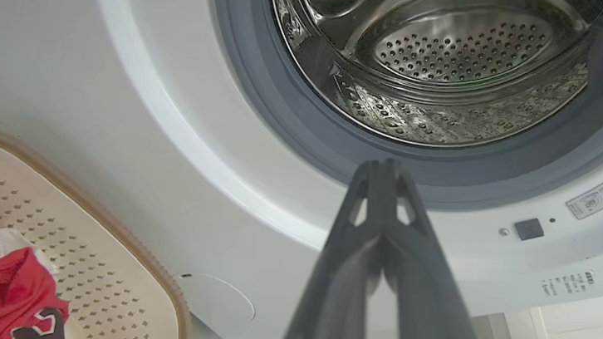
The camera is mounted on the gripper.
### The spot at (403,63) is it farther from camera than the spot at (269,140)? Answer yes or no.
Yes

### The spot at (368,95) is it farther from camera than the spot at (170,280)? Answer yes or no.
Yes

### Can you tell how far the spot at (129,115) is from the camera? Give it in mm.
The camera is separated from the spot at (129,115) by 394mm.

### depth from camera for the spot at (446,170)
Give it in mm.
In camera coordinates, the spot at (446,170) has a depth of 377mm.

